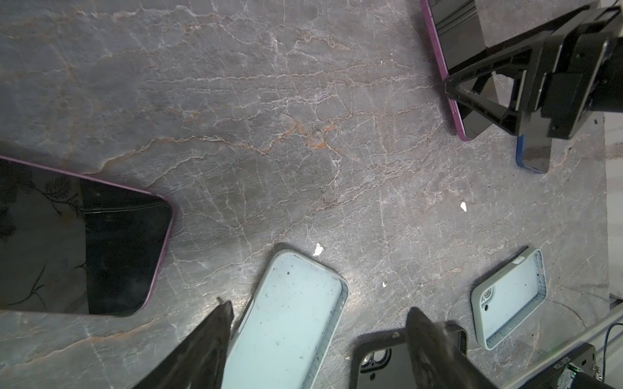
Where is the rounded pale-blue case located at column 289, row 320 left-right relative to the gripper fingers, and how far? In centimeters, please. Probably 2.2 cm left.
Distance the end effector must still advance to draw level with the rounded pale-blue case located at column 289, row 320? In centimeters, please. 5.2 cm or so.
